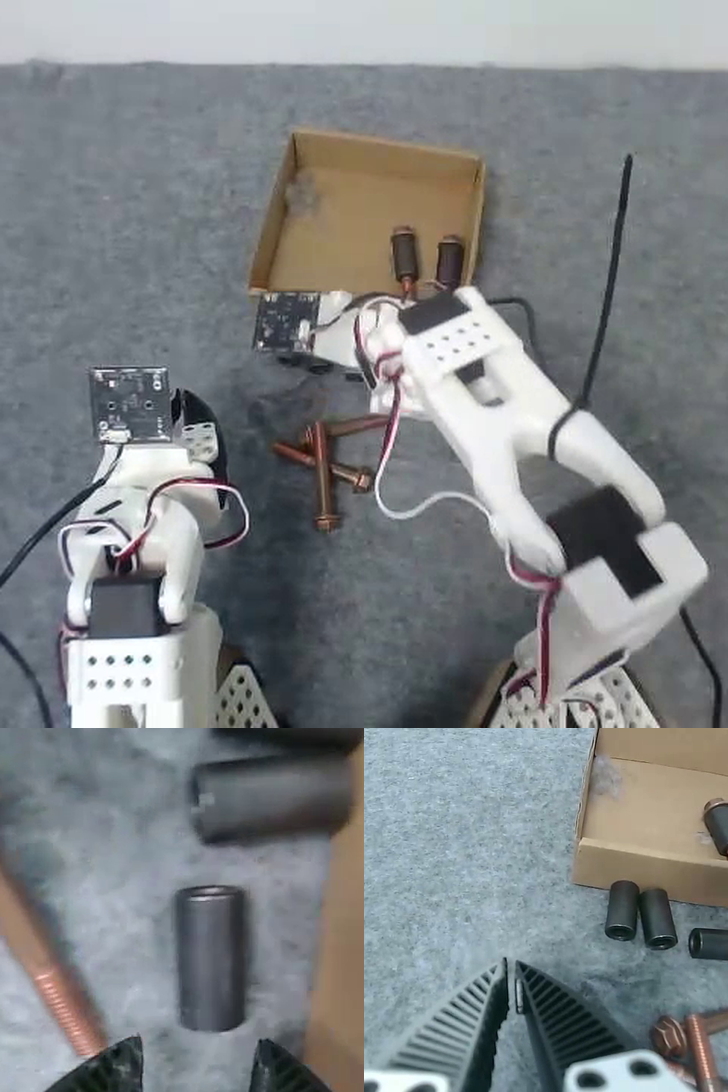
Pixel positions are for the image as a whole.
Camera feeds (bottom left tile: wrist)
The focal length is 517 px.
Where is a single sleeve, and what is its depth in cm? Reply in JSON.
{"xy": [211, 972], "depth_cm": 13.4}
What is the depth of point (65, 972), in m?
0.135
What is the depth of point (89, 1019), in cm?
13.9
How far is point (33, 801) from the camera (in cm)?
12.3
